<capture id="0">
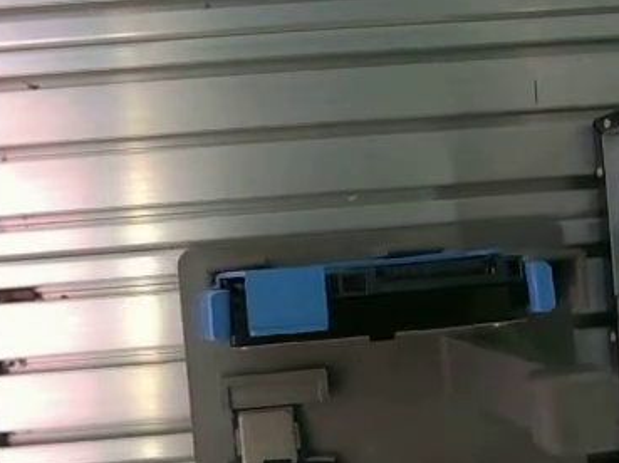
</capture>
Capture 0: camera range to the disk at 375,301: 22.4 centimeters
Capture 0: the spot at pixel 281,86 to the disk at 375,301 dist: 19.5 centimeters
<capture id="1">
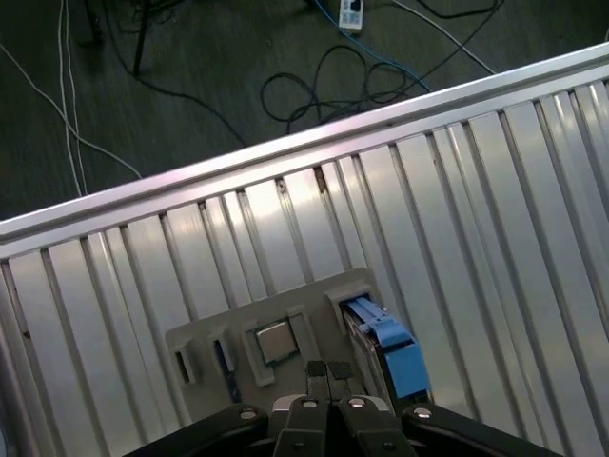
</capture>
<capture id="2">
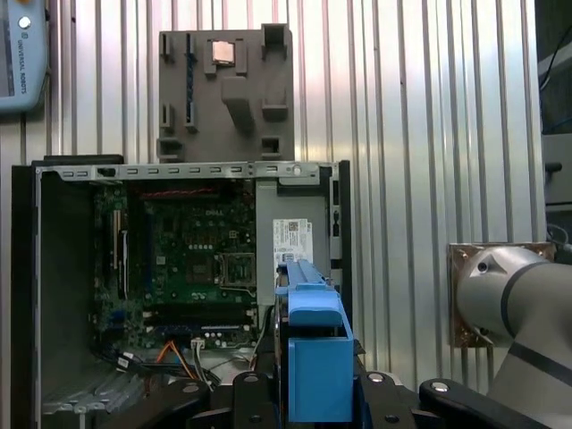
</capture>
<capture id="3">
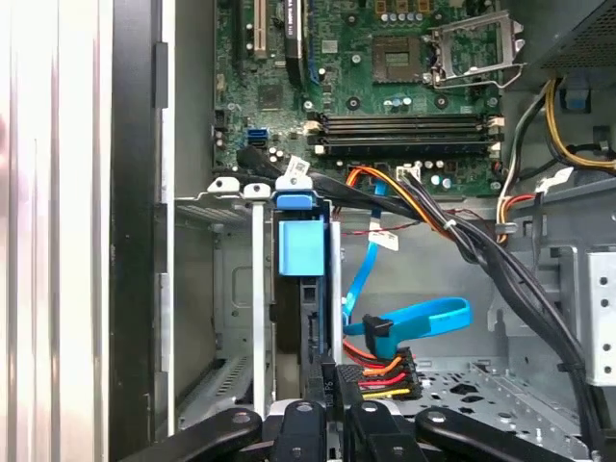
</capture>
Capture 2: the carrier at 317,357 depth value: 11.5 centimeters
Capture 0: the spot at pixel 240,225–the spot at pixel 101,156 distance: 8.8 centimeters
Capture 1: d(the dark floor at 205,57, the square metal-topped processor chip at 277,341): 113.2 centimeters
